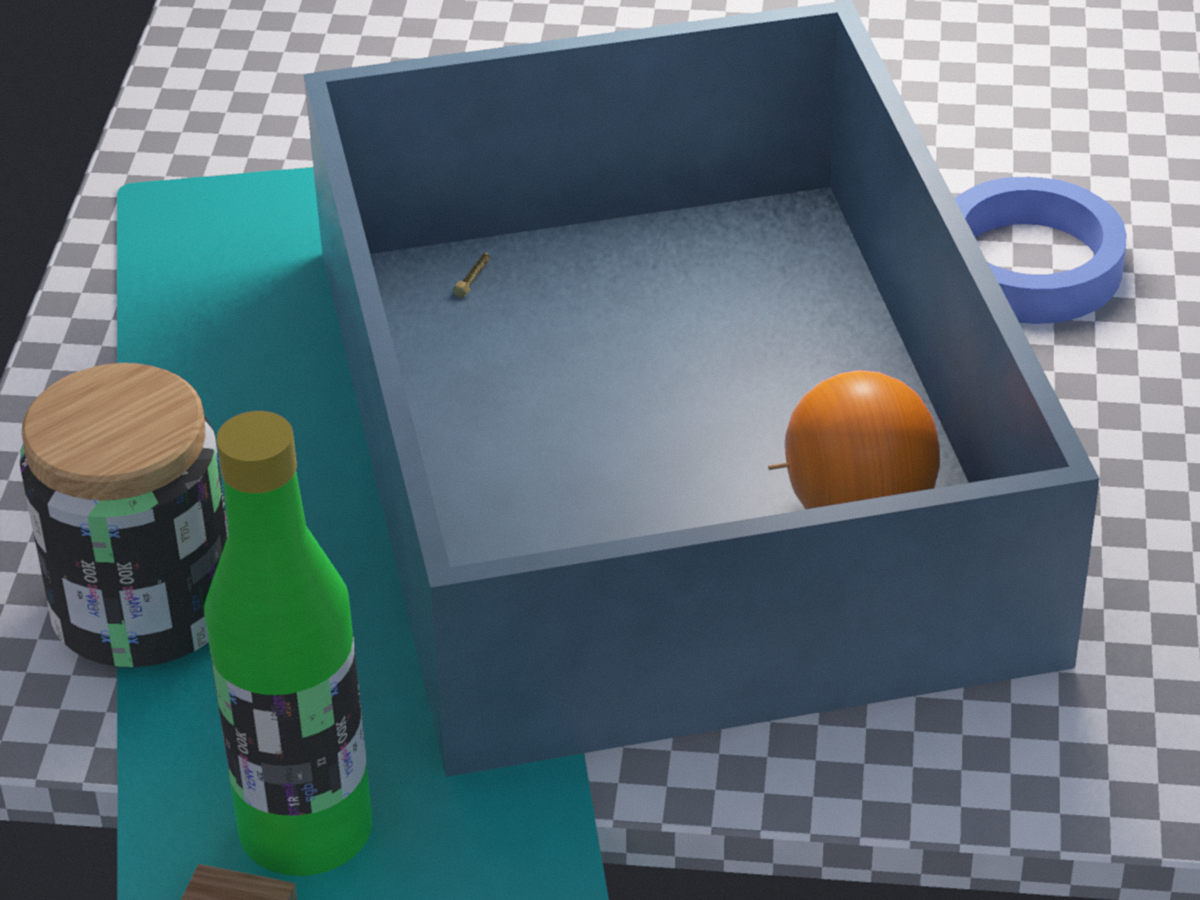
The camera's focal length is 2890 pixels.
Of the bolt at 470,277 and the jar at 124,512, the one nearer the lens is the jar.
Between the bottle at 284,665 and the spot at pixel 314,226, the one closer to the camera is the bottle at 284,665.
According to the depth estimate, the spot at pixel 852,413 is 1.37 m from the camera.
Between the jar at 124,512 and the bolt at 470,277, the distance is 0.33 m.
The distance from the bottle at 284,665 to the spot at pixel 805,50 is 0.55 m.
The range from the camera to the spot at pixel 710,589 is 1.27 m.
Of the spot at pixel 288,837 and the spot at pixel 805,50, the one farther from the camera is the spot at pixel 805,50.
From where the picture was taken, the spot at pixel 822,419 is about 1.38 m away.
